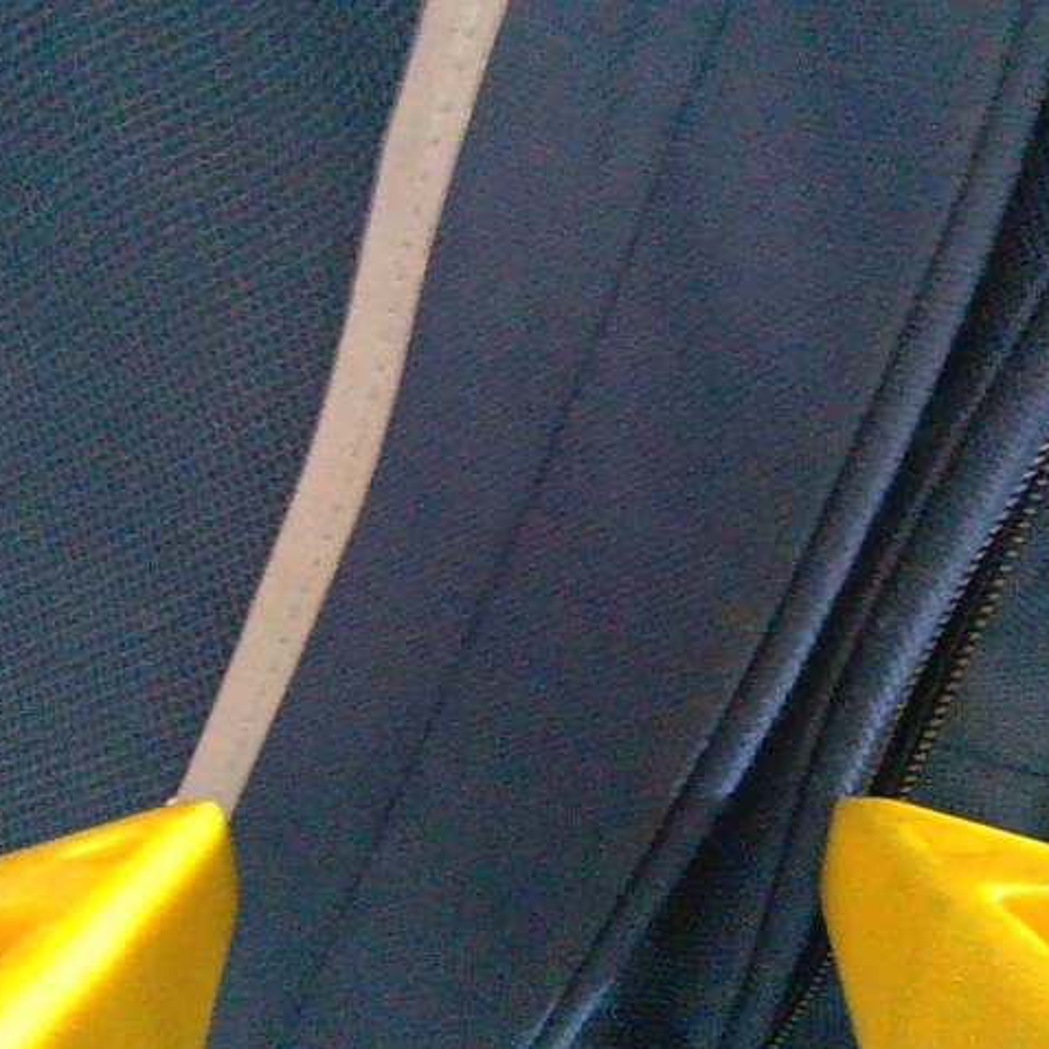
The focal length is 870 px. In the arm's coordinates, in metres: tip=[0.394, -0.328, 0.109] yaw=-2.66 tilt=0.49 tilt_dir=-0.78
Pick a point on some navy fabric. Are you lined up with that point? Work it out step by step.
Navy fabric: pixel (88, 218)
Going straight down, the gripper lands at: (541, 814)
Gap right in the picture ≈ -0.055 m
Gap up in the picture ≈ 0.074 m
Picture right, in the arm's axes = (cos(yaw), sin(yaw)) = (cos(-2.66), sin(-2.66)) = (-0.886, -0.463)
Picture up, in the arm's axes = (-sin(yaw), cos(yaw)) = (0.463, -0.886)
Move = gap right × picture right + gap up × picture up = -0.055 × (-0.886, -0.463) + 0.074 × (0.463, -0.886) = (0.083, -0.040) m
Goal = tip + move = (0.394, -0.328) + (0.083, -0.040) = (0.477, -0.368) m
Length of the move = √(0.083² + (-0.040)²) = 0.092 m
Lined up (within 0.02 m)? 0.092 ≥ 0.02, so no
